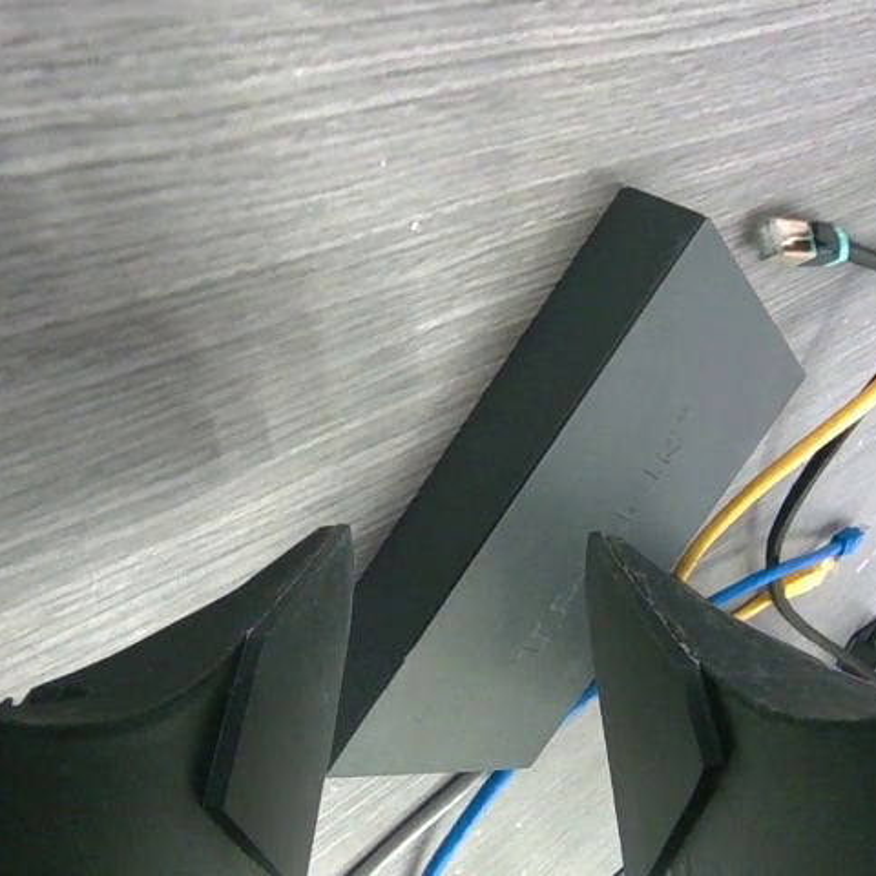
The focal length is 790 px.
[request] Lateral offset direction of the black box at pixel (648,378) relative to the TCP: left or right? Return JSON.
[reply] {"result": "right"}
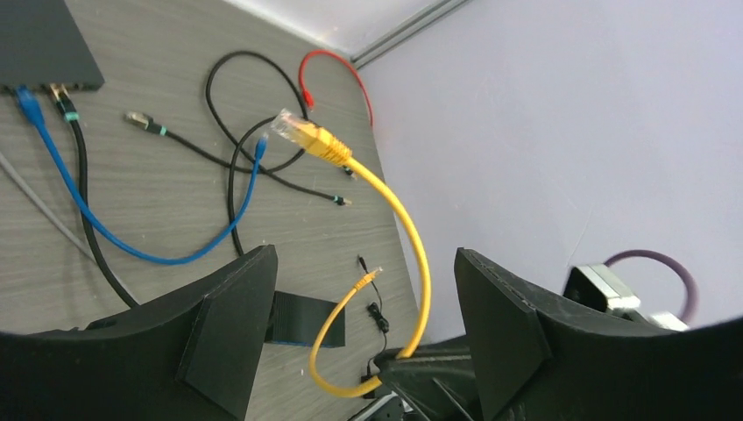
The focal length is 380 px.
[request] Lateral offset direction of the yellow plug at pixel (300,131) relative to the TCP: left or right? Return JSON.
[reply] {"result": "left"}
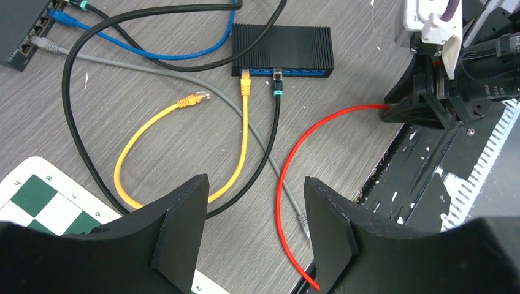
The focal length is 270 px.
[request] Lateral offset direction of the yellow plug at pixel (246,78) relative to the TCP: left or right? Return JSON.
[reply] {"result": "left"}
